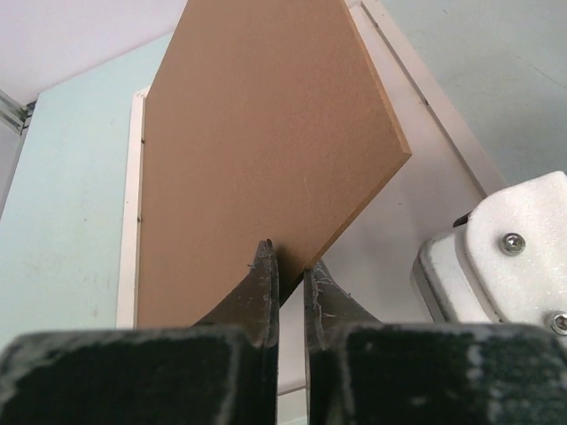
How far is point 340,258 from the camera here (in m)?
0.321

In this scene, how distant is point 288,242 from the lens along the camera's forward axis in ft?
0.447

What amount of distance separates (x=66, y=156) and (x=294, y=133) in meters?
0.515

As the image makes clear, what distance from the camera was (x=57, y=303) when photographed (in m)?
0.413

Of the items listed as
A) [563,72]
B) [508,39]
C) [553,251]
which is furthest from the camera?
[508,39]

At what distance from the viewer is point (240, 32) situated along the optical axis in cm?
24.1

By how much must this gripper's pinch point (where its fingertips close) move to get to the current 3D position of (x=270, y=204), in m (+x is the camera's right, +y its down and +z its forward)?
(-0.011, -0.021, 0.005)

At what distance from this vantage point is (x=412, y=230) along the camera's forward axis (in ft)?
1.012

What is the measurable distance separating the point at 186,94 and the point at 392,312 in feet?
0.823

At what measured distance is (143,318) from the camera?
1.117 ft

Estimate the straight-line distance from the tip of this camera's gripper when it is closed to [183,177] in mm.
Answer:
169

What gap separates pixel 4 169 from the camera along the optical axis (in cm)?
66.5

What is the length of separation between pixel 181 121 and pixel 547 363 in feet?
1.094

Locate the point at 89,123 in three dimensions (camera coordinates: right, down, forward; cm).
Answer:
(-28.9, -13.3, 57.9)

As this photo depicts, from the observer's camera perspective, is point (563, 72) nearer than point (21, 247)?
Yes

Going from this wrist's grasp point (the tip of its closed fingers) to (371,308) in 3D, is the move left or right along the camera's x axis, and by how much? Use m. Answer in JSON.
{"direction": "right", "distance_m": 0.062}

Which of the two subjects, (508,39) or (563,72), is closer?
(563,72)

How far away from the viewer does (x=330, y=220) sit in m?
0.116

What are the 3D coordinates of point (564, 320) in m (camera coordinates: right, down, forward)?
(0.065, 0.025, 0.083)

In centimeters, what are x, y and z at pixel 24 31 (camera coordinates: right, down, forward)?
(-40.1, -28.1, 60.7)

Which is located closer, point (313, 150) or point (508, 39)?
point (313, 150)

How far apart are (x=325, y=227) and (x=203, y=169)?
151 mm

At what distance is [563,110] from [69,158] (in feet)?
1.949

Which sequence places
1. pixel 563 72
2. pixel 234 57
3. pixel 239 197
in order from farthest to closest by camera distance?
pixel 563 72, pixel 234 57, pixel 239 197

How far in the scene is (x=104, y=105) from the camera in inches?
23.26

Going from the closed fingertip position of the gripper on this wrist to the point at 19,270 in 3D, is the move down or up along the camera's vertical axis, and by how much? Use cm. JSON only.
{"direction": "down", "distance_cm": 5.0}

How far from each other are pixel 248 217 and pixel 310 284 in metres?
0.074
